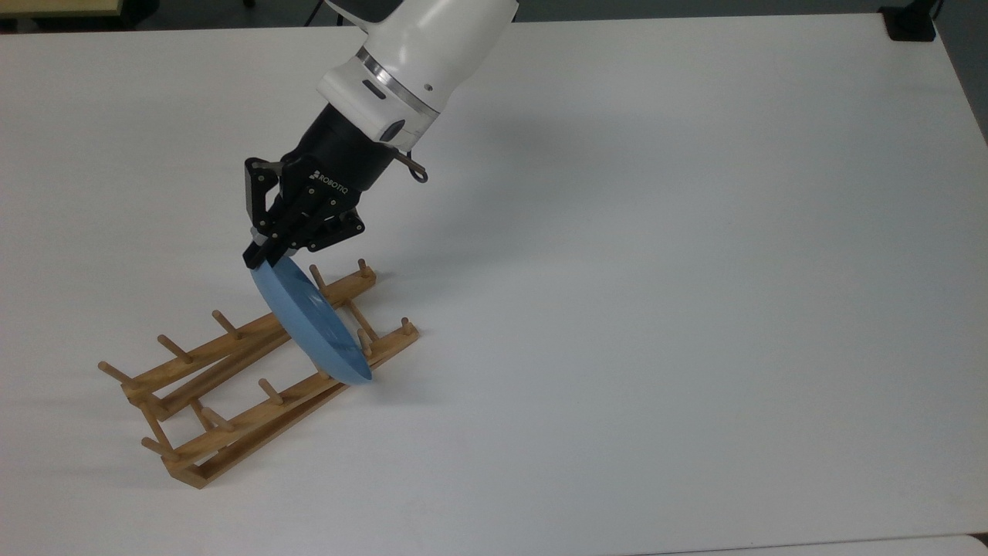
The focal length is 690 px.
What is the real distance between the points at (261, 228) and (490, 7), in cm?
28.4
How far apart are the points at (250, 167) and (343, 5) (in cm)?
16.2
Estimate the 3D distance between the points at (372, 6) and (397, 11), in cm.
2.1
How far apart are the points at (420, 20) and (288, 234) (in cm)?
23.5
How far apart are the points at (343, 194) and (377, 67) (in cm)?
13.0
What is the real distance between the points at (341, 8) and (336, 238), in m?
0.211
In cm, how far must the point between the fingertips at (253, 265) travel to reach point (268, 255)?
2.0
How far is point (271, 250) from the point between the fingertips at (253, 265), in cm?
2.4
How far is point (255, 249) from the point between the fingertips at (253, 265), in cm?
2.4
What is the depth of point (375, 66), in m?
0.575
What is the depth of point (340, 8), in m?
0.602
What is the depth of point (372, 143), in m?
0.599
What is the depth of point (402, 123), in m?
0.577
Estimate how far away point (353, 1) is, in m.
0.580
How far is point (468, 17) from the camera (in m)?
0.563
